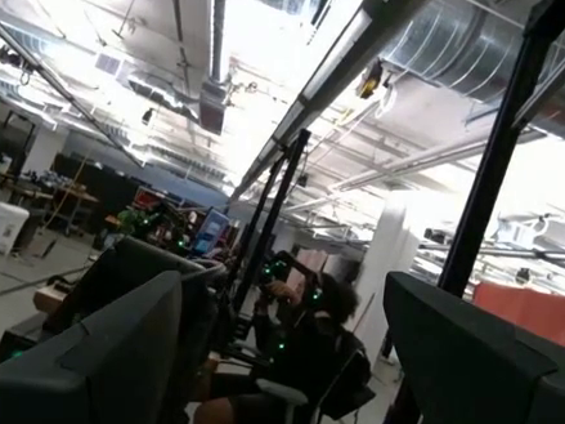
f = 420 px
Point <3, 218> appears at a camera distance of 4.72 m.
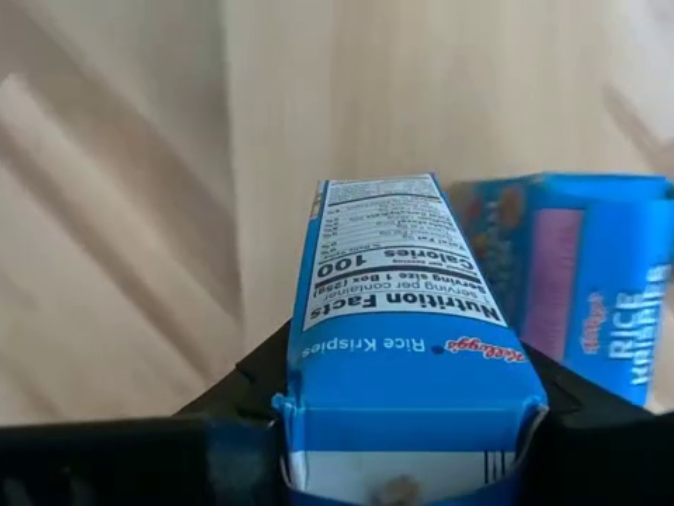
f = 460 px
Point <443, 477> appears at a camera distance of 0.06 m.
